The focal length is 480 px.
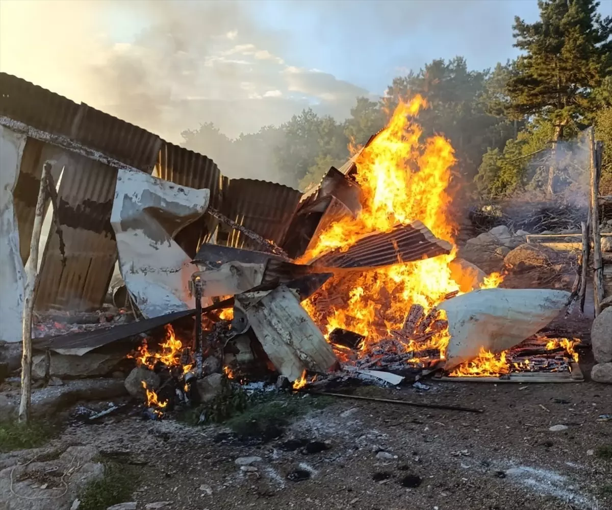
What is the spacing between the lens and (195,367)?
6.54 meters

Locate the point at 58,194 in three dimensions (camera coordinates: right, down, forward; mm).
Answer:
(-4122, -1002, 8047)

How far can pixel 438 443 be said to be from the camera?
461cm

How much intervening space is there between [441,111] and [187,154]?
29255 mm

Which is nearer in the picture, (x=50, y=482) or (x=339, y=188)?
(x=50, y=482)

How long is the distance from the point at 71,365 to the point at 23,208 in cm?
304

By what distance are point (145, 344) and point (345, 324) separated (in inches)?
130

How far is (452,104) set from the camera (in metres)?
35.9

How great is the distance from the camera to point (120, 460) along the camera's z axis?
4496mm

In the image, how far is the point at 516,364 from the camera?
6828 mm

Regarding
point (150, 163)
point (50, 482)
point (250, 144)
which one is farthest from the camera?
point (250, 144)

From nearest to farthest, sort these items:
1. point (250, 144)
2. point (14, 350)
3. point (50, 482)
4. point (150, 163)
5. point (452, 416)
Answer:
point (50, 482), point (452, 416), point (14, 350), point (150, 163), point (250, 144)

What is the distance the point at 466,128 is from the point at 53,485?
36367mm

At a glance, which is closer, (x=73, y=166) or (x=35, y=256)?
(x=35, y=256)

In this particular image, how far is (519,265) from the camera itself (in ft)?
43.8

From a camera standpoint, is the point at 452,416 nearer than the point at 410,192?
Yes

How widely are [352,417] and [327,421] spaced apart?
289 millimetres

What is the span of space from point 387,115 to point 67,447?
31.2 feet

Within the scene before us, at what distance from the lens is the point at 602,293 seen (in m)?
7.13

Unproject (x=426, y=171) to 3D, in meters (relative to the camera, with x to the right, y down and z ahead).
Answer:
(2.53, -1.76, 10.18)

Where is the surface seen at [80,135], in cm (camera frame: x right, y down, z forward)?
(-375, -200, 805)

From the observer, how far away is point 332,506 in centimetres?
366

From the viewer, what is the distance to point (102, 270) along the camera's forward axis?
344 inches
